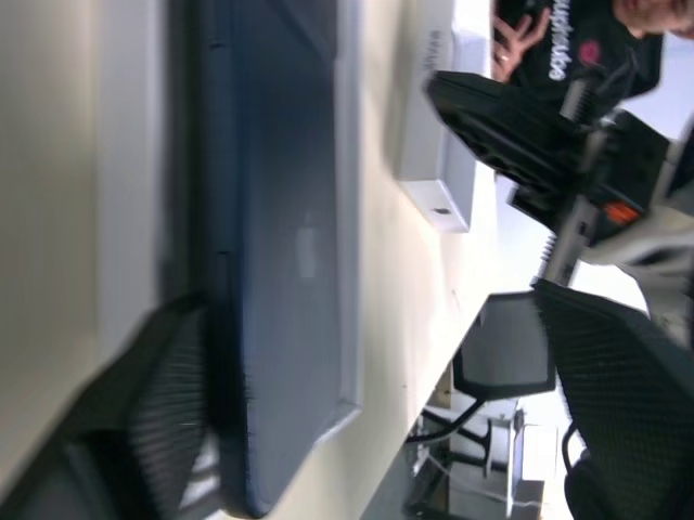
I'd like the distance from the camera to the surface at (407, 165).
Its depth is about 26.3 cm.
How far away does the surface at (36, 182) sit from the point where this was shot?
I'd say 8.3 cm.
Guess how far the surface at (587, 471) is from the lens.
Looks like 8.2 cm.
Compared with the surface at (414, 258), is the surface at (97, 77) closer to the camera?
Yes.
Find the distance between the surface at (49, 74) and the surface at (414, 258).
~24.4 cm
